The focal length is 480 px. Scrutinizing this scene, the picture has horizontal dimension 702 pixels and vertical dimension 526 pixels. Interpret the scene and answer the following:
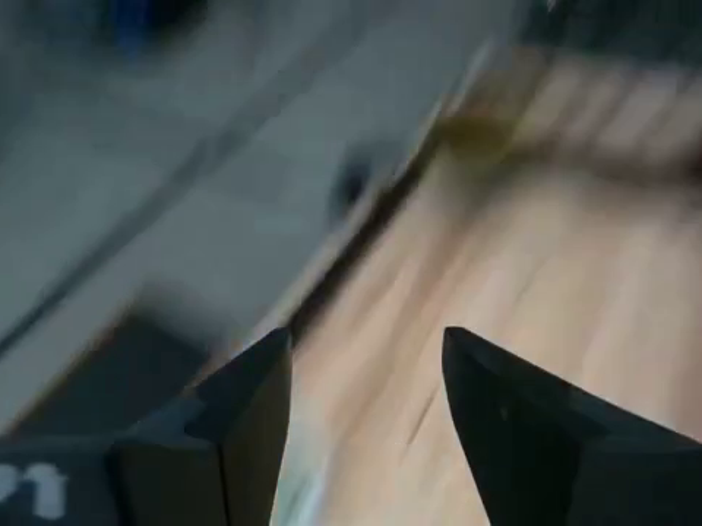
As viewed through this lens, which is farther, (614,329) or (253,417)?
(614,329)

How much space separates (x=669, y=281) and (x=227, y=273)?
4.310ft

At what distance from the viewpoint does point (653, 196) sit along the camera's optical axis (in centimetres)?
50.0

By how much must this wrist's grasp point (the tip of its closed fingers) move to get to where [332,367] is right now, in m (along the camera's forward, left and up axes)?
(0.335, 0.022, -0.078)

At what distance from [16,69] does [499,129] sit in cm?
257.8

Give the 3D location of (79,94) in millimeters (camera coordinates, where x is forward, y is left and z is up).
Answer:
(2335, 1381, 859)

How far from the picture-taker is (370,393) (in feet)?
1.392

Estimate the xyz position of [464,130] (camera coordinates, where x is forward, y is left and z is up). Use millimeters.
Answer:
(540, -127, 149)

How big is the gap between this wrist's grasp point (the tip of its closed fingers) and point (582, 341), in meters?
0.373

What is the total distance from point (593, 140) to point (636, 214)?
0.112 metres

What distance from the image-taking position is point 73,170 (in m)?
1.960

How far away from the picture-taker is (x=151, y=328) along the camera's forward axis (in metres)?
0.545

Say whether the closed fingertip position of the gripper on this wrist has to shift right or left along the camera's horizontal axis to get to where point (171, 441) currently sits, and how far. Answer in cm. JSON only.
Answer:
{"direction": "left", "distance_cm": 2.7}

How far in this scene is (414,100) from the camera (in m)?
1.971

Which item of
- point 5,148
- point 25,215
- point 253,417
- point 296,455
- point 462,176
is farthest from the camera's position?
point 5,148

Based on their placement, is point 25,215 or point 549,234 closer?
point 549,234

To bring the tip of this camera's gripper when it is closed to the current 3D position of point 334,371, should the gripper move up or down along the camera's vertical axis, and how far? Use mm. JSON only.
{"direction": "down", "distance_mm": 82}

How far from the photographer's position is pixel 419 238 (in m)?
0.519

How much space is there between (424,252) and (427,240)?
16 millimetres

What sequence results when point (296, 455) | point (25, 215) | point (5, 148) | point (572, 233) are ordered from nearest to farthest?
point (296, 455), point (572, 233), point (25, 215), point (5, 148)

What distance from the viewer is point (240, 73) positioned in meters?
2.276

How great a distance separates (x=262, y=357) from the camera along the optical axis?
0.088 m

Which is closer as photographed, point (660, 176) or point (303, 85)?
point (660, 176)

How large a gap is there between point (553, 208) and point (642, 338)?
161 mm

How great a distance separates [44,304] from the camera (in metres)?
1.480

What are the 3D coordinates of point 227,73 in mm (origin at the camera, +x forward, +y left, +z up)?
(2296, 607, 927)

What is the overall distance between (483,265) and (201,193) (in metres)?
1.528
